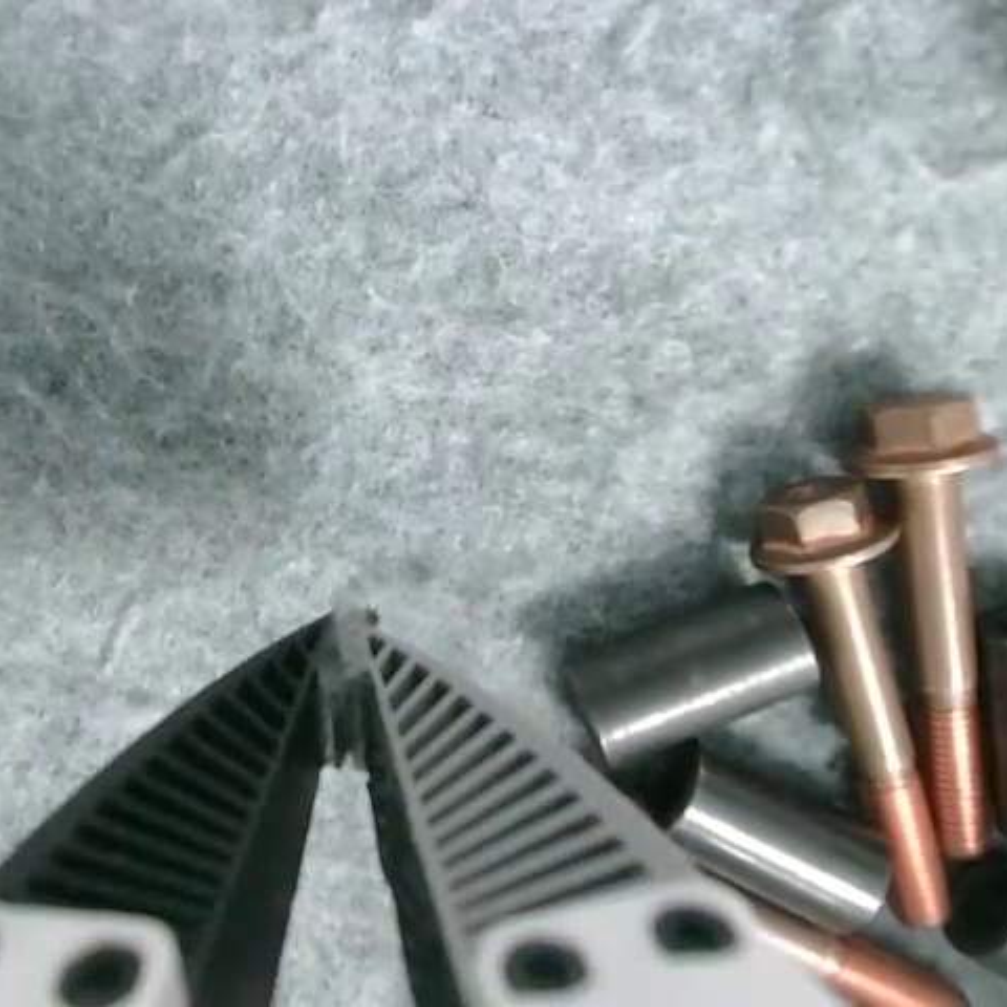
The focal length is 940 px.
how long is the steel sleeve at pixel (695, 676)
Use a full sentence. The physical length of the steel sleeve at pixel (695, 676) comes to roughly 3.5 cm.
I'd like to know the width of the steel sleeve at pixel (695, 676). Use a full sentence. The true width of the steel sleeve at pixel (695, 676) is 1.7 cm.
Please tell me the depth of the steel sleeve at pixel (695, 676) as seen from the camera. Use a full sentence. Along the camera's viewing axis, the steel sleeve at pixel (695, 676) is 13.9 cm out.
